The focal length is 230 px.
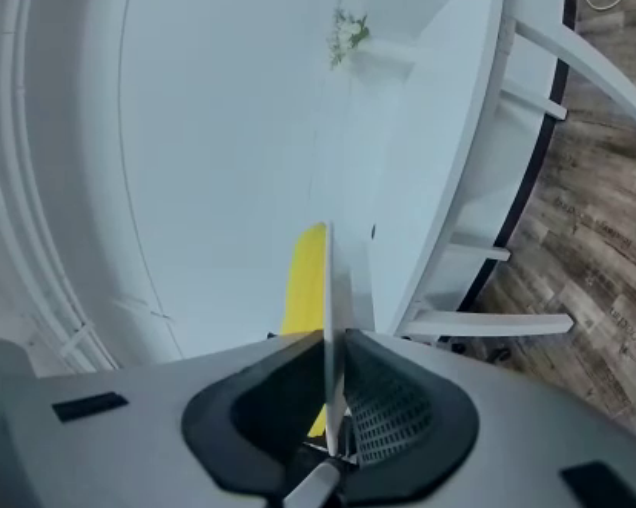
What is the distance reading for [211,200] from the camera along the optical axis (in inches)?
42.93

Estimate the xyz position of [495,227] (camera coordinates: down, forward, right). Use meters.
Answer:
(-0.109, 0.998, 0.910)

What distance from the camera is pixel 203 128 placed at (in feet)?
2.939

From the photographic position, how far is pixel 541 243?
2.632ft

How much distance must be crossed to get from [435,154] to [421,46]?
0.478m

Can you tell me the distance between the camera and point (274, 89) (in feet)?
2.548

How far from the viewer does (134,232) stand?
50.06 inches

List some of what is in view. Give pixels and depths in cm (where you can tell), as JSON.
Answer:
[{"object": "plate", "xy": [329, 303]}, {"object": "table", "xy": [443, 135], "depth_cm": 36.6}]

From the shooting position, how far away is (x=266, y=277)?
131.0 centimetres

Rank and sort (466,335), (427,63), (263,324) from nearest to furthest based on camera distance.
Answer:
1. (427,63)
2. (466,335)
3. (263,324)

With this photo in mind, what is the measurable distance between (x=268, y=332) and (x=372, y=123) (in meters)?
1.431

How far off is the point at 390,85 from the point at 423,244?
69.2cm

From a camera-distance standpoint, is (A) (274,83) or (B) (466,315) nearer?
(B) (466,315)

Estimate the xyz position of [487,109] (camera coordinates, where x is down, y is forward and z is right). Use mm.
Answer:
(-226, 272, 274)

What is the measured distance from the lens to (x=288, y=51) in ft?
2.251

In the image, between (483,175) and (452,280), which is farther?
(452,280)

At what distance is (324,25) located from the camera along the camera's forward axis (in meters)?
0.613

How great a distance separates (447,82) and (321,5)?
66.7 centimetres
